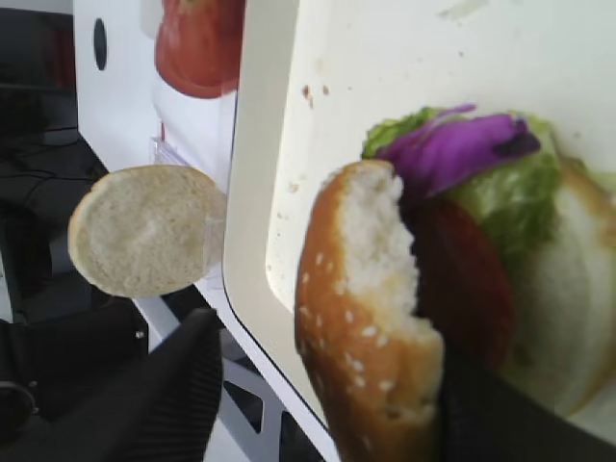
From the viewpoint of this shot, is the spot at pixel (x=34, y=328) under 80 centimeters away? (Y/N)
Y
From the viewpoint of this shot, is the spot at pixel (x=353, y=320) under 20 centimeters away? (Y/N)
Y
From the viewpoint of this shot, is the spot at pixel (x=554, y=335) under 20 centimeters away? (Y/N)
Y
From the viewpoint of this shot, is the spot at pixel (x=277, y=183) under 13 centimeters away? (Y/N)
N
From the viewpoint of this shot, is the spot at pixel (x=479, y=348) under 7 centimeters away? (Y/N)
N
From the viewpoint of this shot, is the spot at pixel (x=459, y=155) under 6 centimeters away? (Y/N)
N
